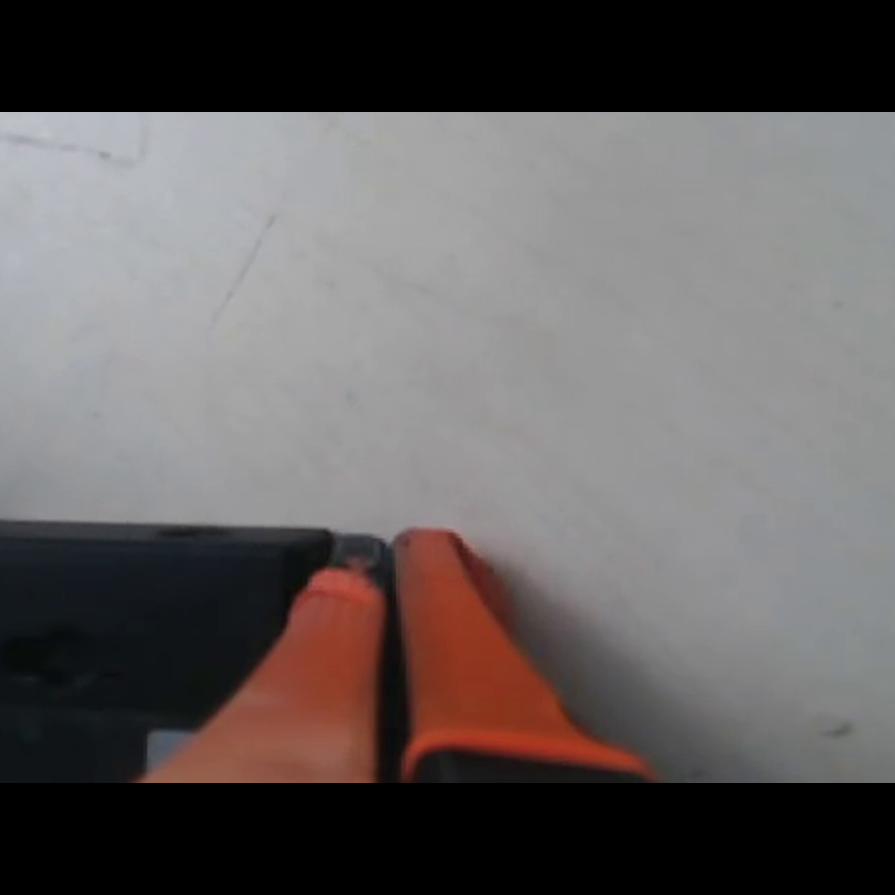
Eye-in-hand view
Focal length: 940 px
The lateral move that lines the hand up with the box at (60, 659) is 0.04 metres left.
